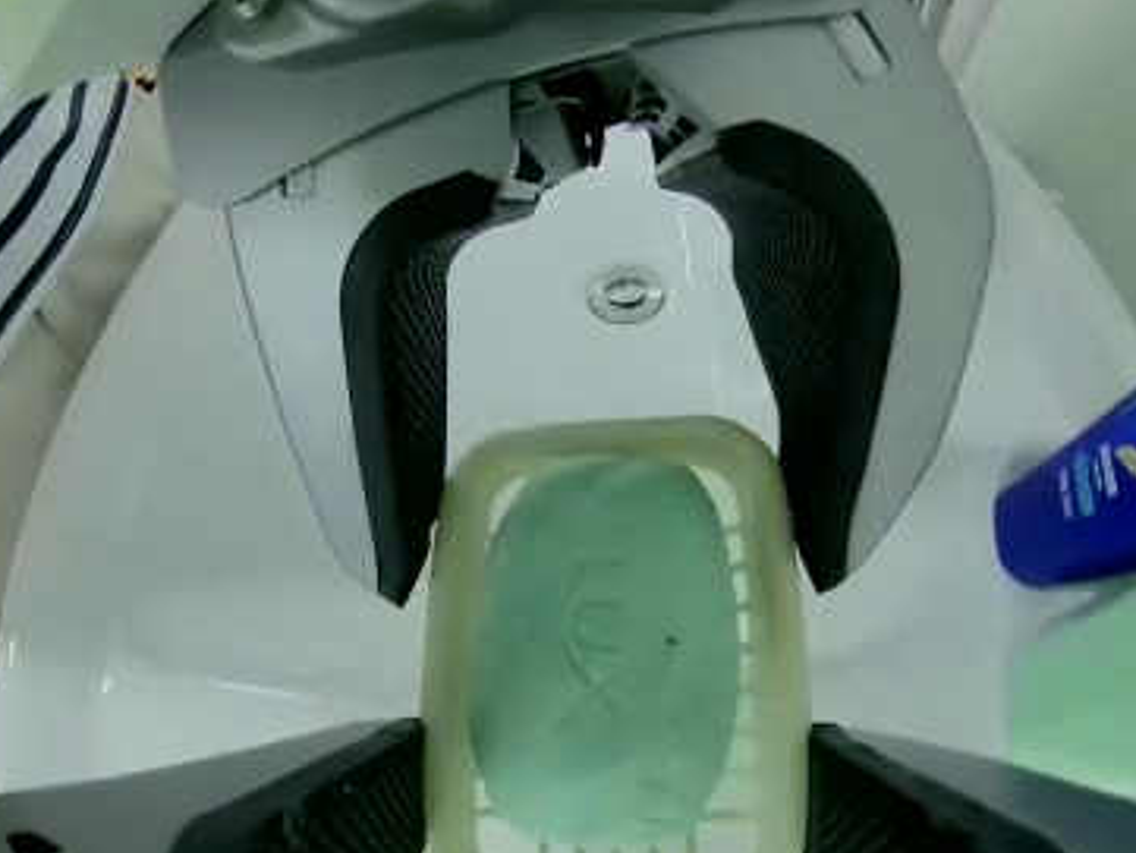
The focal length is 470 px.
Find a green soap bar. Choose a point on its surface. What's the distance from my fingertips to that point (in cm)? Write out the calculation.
Where the fingertips would meet: at (585, 718), depth ≈ 10.7 cm
Green soap bar: at (605, 634), depth ≈ 8.1 cm
Ahead = object depth - fingertip depth = 8.1 - 10.7 = -2.6 cm
Right of the fingertips ≈ 0.5 cm
Down from the fingertips ≈ -2.9 cm
Total distance = √(ahead² + right² + down²) = √((-2.6)² + 0.5² + (-2.9)²) = 3.9 cm
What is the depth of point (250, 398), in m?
0.275
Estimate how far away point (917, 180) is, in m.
0.055
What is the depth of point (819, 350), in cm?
8.1
